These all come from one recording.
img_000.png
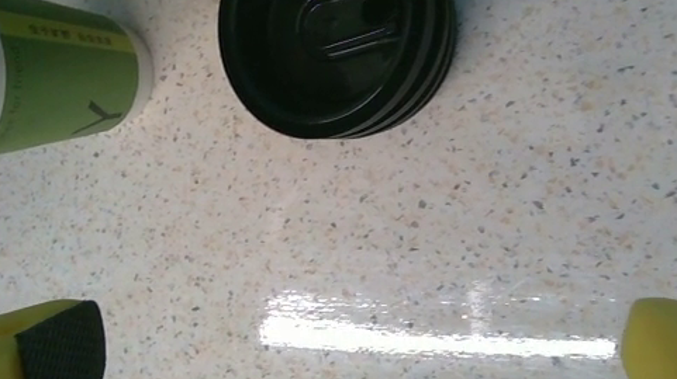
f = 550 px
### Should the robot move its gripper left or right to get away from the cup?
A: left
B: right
B: right

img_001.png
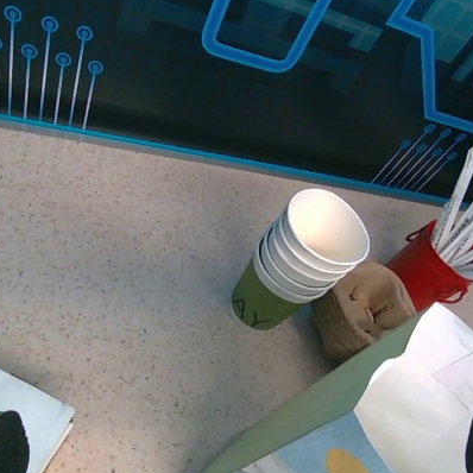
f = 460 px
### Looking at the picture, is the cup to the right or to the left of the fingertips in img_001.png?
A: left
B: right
B: right

